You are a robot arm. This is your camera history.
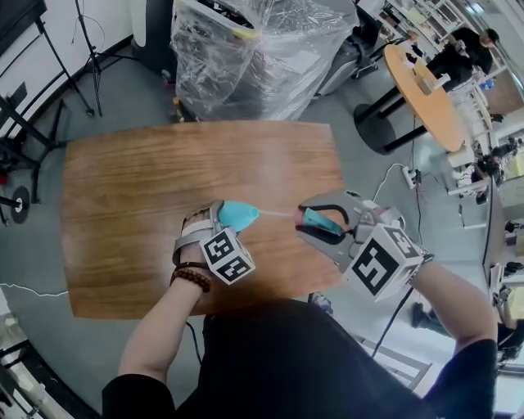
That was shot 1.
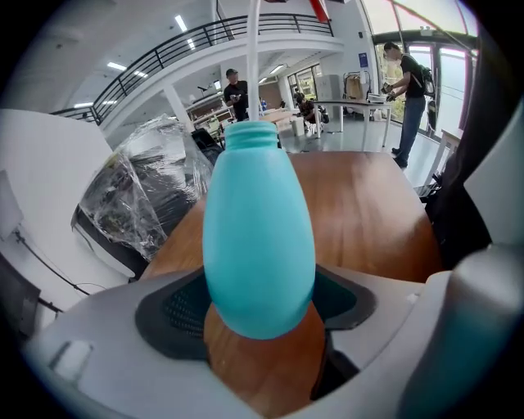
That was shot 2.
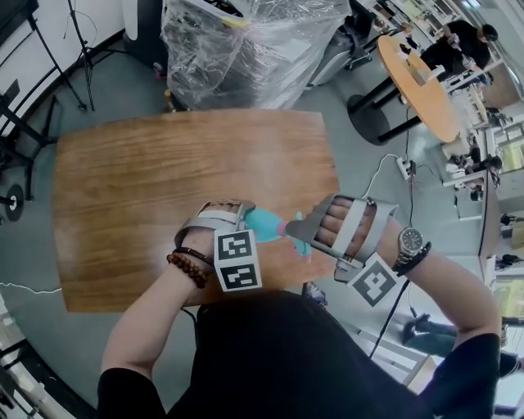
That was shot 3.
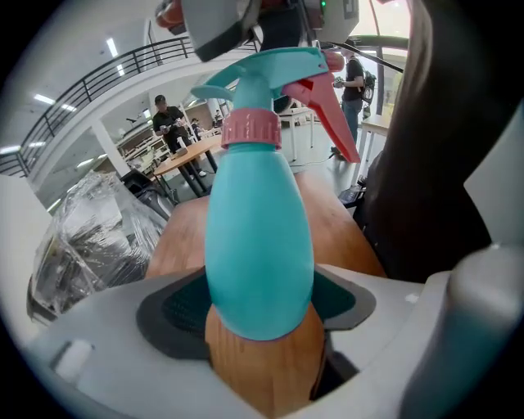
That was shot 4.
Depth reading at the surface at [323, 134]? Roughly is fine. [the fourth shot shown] 291 cm.
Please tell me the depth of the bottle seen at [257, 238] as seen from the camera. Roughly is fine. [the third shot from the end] 5 cm.
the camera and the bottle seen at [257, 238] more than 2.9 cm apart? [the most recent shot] Yes.
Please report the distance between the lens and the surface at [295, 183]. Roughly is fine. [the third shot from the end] 6 cm.
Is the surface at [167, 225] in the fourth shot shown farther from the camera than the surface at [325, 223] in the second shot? Yes.
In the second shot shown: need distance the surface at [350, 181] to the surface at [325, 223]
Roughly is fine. 14 cm.
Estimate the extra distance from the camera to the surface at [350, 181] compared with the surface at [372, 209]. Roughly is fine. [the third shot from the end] 7 cm.
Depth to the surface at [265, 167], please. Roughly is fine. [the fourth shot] 6 cm.
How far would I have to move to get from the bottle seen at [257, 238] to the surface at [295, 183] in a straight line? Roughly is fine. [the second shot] 3 cm.
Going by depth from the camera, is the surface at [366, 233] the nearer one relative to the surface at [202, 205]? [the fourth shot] Yes.
